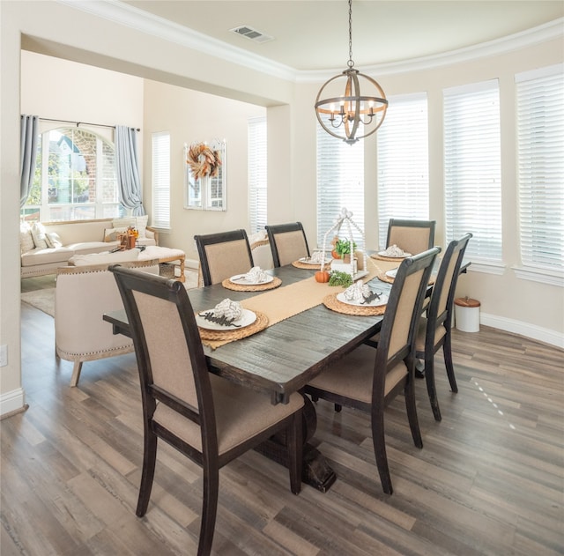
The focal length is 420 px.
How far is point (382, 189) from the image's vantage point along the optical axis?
4859 millimetres

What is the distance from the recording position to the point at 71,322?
9.91ft

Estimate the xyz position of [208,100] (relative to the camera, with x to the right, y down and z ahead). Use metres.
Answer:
(-1.24, -2.99, 7.09)

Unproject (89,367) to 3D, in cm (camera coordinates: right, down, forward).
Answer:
(-156, 73, 343)

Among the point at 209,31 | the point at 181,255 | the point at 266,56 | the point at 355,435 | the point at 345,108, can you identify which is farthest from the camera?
the point at 181,255

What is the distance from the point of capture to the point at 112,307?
10.3 feet

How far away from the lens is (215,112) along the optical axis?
22.9 ft

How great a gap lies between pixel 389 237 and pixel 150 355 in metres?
3.11

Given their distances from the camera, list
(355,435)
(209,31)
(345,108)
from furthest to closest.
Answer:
(209,31)
(345,108)
(355,435)

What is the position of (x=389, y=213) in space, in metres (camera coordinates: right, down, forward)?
(1.24, -0.74, 4.85)

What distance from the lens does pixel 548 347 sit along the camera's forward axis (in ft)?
12.5

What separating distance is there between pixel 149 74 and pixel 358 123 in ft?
6.41

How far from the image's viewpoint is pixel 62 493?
198 cm

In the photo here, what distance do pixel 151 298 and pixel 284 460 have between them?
3.78ft

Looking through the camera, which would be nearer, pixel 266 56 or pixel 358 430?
pixel 358 430

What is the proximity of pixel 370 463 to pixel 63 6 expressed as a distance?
348cm

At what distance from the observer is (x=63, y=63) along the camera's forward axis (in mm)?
7332

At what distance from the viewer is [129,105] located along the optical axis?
27.1 ft

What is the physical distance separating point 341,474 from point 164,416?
96cm

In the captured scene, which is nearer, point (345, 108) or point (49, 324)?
point (345, 108)

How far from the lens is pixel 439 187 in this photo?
4484 millimetres

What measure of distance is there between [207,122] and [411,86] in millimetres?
3747

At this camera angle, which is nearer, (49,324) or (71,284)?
(71,284)
